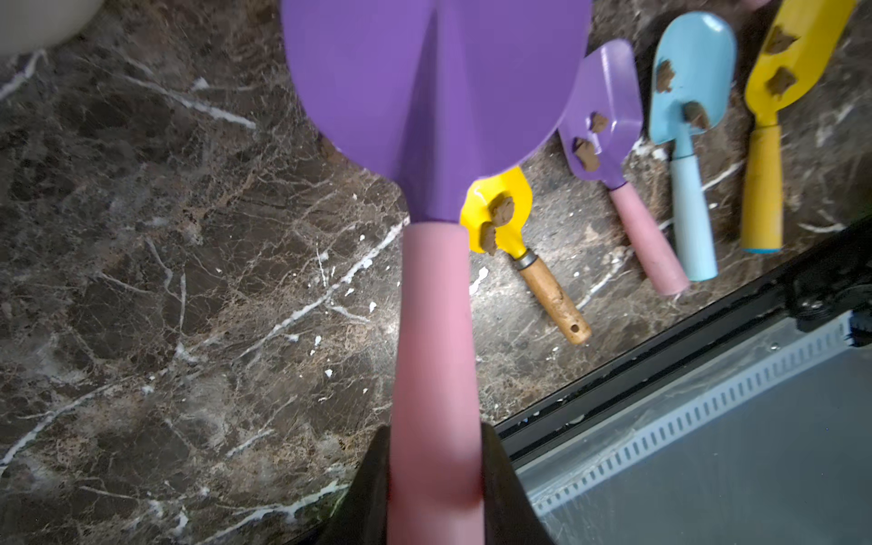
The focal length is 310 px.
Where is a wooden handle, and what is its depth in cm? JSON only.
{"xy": [543, 284], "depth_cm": 25.7}
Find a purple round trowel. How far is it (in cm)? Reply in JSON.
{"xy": [434, 86], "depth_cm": 7.3}
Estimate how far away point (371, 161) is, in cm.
7.9
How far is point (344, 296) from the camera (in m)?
0.259
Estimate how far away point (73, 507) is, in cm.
26.7
